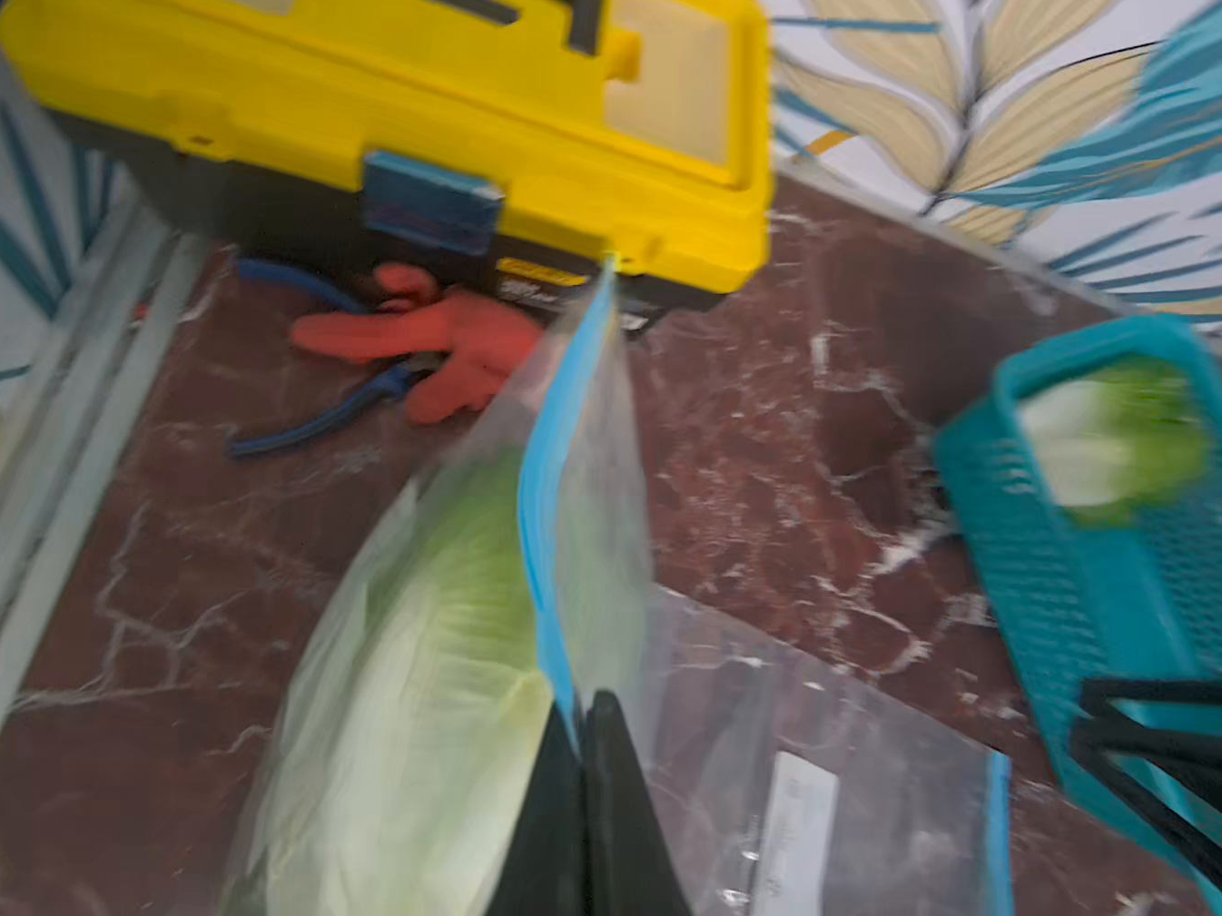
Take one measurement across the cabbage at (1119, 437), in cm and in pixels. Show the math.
True span ≈ 11.3 cm
Edge pixels: (1092, 373), (1148, 505)
Apparent span = √((1148 − 1092)² + (505 − 373)²) = 143 px
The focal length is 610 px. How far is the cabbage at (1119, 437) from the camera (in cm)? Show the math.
Depth = focal length × true span / apparent span = 610 × 11.3 / 143 = 48.2 cm
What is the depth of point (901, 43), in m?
0.489
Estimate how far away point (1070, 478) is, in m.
0.476
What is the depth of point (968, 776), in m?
0.456
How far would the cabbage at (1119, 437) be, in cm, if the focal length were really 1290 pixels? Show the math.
Depth = focal length × true span / apparent span = 1290 × 11.3 / 143 = 101.9 cm
